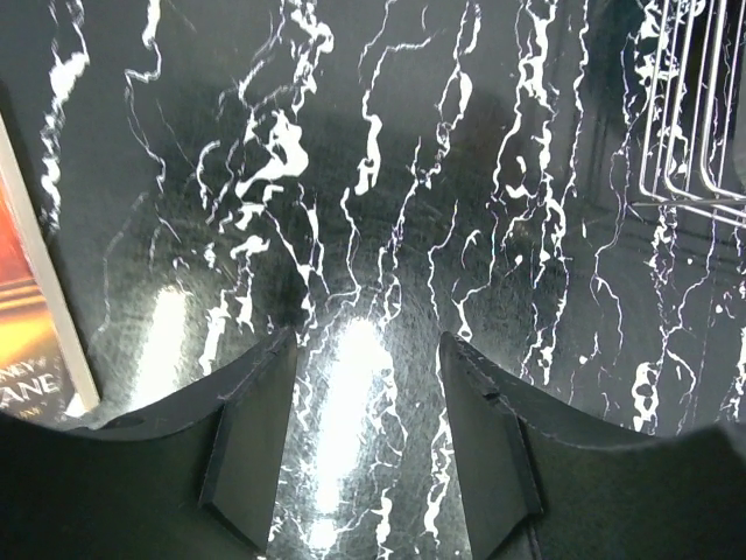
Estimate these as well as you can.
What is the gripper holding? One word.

Nothing

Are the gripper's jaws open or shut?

Open

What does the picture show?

A black gripper is above a shiny black surface with white marble-like veins, with part of a book at the left and a metal wire rack at the upper right.

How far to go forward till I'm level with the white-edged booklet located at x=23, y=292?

Approximately 0.059 m

